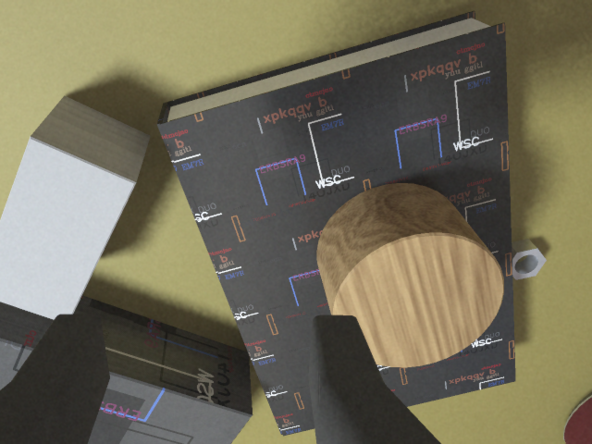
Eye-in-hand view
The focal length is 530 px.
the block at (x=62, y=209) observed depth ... 170 millimetres.
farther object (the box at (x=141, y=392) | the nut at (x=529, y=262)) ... The nut.
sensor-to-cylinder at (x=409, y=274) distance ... 178 millimetres.
